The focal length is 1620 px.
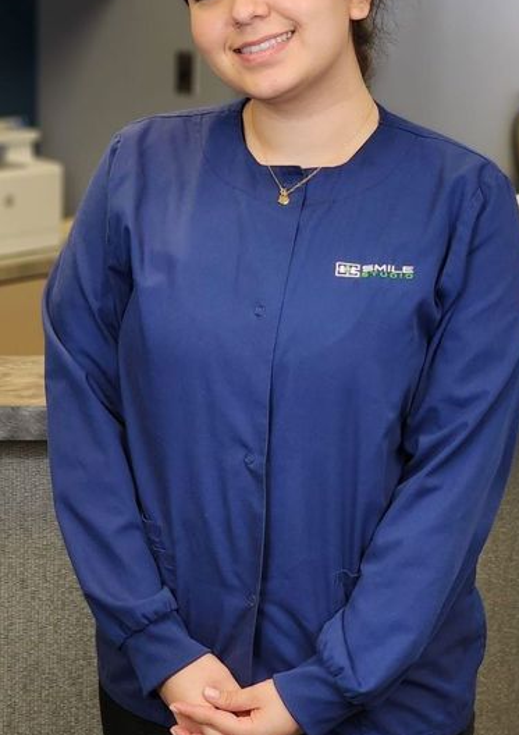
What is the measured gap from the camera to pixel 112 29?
4511 millimetres

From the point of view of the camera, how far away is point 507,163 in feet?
15.7

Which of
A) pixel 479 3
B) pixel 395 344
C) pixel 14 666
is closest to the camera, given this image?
pixel 395 344

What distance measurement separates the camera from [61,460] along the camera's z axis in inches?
62.5

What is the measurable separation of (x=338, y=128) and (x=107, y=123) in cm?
309

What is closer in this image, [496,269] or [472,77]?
[496,269]

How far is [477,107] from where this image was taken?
4664mm

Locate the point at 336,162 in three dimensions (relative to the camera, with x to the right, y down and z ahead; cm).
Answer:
(7, -20, 156)

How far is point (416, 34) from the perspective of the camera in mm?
4321

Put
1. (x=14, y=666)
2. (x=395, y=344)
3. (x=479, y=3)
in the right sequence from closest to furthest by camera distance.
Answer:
(x=395, y=344), (x=14, y=666), (x=479, y=3)

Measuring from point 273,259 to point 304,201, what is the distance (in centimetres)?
7

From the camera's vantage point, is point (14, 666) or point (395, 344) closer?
point (395, 344)

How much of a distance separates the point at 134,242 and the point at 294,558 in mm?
337

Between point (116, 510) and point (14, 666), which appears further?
point (14, 666)

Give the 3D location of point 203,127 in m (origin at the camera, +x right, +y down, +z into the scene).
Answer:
(-0.06, -0.24, 1.63)

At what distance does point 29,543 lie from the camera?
2.01m

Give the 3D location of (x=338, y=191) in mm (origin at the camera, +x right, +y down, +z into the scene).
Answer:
(76, -168, 1537)

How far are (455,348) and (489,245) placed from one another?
0.10 metres

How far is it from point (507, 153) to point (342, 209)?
3384mm

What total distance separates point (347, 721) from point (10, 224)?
2.80 metres

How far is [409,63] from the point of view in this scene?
4315mm

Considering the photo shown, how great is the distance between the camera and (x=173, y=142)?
1.63m

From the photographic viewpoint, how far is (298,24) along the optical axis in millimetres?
1492
